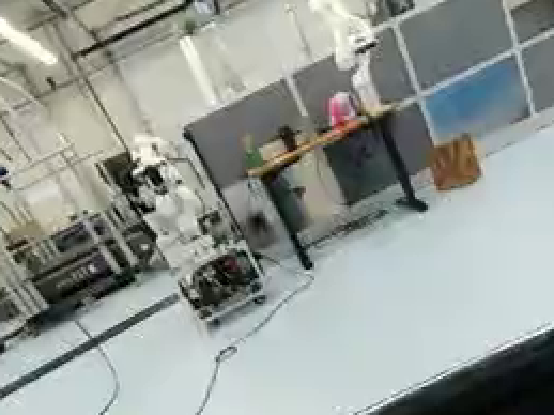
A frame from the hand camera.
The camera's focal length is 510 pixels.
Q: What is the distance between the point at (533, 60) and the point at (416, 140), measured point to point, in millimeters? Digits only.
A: 1109
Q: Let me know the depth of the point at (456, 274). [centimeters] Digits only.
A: 232.4
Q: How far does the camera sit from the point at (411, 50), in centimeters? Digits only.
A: 397.6
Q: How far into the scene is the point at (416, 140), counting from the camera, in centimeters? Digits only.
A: 405.1
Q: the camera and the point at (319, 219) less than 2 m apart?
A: no
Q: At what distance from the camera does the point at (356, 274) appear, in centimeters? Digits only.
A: 295.6
